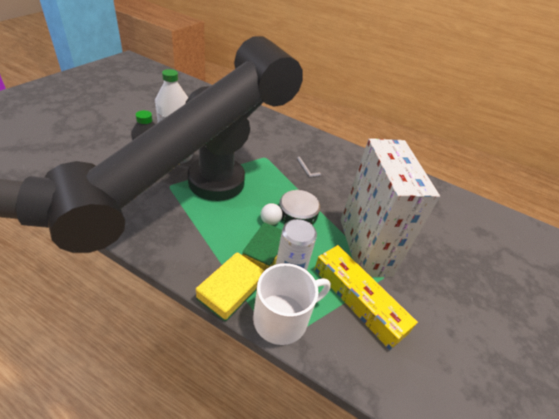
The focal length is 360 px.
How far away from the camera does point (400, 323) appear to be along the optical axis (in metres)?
0.548

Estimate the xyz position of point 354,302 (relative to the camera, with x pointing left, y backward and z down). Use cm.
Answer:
(-12.6, -58.6, 15.4)

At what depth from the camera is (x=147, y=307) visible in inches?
58.27

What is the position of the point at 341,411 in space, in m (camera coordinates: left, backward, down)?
(-0.226, -1.277, 0.728)

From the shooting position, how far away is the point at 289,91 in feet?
2.181

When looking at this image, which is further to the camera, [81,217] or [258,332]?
[258,332]

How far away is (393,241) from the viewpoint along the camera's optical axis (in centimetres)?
58.6

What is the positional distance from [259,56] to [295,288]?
0.404m

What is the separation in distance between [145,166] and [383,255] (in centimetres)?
41.2

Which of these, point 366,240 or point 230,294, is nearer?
point 230,294

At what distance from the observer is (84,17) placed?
216.7 cm

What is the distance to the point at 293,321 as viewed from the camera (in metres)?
0.496

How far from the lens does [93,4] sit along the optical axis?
2179mm

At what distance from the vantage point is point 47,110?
3.013 feet

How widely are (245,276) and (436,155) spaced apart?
2.417 meters

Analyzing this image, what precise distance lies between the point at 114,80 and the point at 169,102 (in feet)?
1.539

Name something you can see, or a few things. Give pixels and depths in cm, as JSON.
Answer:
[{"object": "ball", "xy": [271, 214], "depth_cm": 69.2}, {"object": "sponge", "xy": [230, 286], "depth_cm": 57.1}, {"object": "can", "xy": [299, 206], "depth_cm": 72.0}, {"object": "box", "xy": [386, 206], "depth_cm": 54.5}]

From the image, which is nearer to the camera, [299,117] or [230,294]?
[230,294]
